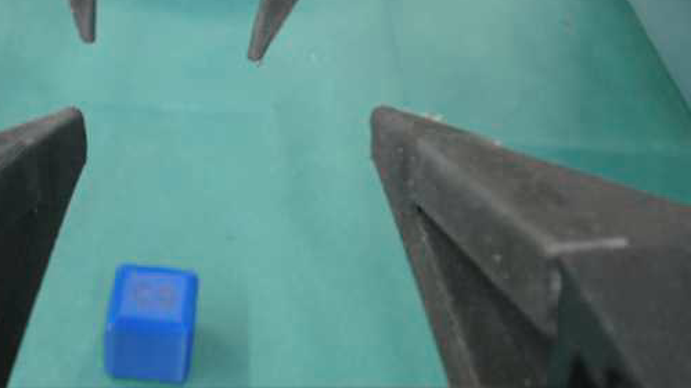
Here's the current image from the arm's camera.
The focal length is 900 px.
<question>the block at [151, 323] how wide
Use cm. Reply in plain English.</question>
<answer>The estimated width of the block at [151, 323] is 3.6cm.</answer>
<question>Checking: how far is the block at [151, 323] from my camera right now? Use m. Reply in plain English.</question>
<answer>From the viewpoint of this photo, the block at [151, 323] is 0.374m away.</answer>
